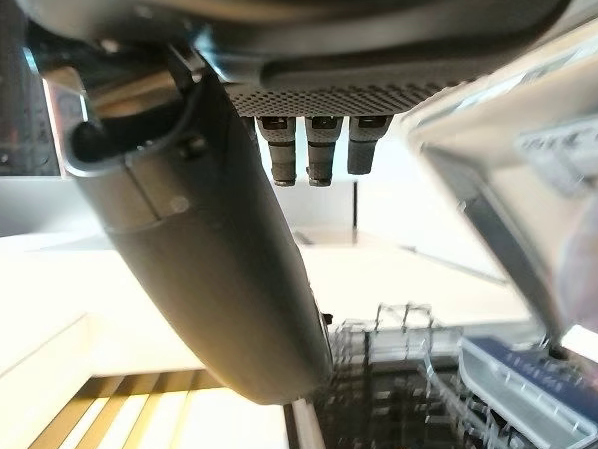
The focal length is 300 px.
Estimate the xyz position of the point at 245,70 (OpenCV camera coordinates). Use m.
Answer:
(-0.011, -0.031, 0.063)

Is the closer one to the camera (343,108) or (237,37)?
(237,37)

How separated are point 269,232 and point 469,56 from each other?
5.2 centimetres

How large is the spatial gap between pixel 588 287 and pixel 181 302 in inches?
15.81

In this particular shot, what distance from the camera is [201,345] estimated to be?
0.233ft

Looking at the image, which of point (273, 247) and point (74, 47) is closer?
point (74, 47)

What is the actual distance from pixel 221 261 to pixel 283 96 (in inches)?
1.69

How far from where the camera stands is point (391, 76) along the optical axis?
6.4cm

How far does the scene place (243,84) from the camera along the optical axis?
6.7 centimetres

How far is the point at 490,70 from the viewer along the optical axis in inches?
2.47

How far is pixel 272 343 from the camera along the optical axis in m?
0.073

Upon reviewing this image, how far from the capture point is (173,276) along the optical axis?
61 millimetres

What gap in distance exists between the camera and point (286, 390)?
0.082m

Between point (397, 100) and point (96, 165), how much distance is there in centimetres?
6.7

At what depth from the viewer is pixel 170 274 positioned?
61mm

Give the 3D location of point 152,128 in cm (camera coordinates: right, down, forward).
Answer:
(-2.5, -1.7, 5.3)

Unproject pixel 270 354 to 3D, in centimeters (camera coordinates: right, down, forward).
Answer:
(-0.7, 3.2, 7.4)

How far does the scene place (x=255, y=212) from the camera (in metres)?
0.065

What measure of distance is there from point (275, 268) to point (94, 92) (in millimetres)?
48
